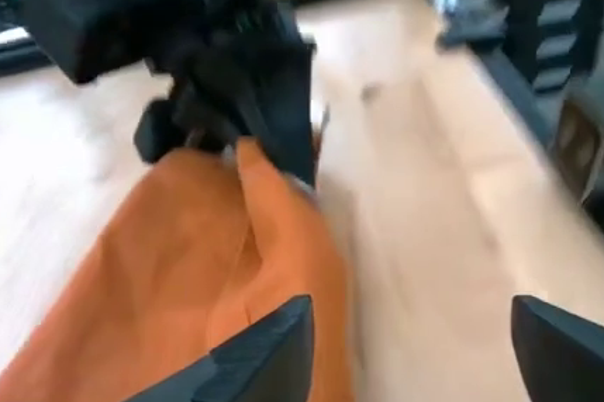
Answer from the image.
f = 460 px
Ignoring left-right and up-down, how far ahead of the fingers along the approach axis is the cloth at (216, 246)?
13 cm
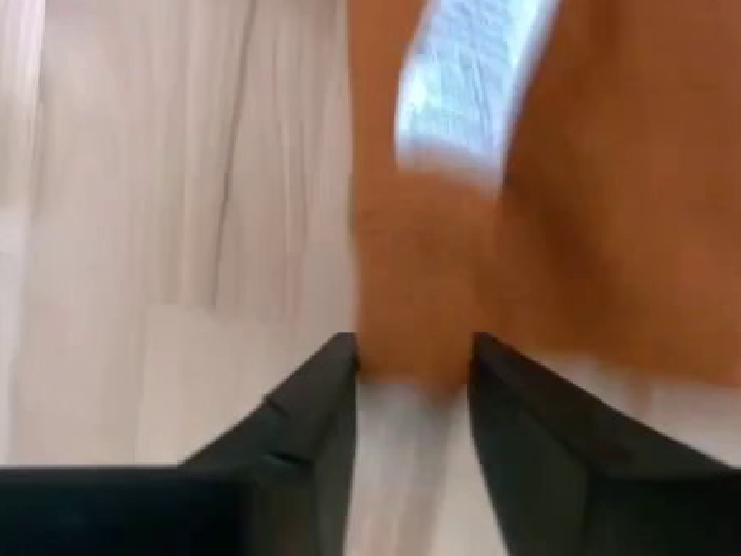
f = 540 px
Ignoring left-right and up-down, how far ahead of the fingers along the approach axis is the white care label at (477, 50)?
3 cm
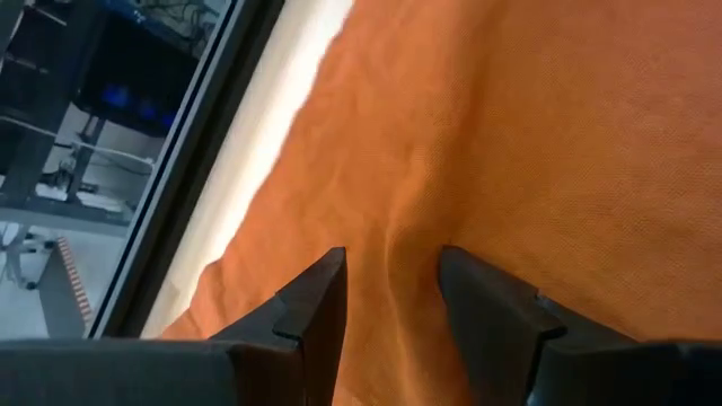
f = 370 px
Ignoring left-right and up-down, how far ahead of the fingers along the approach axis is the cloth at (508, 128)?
1 cm
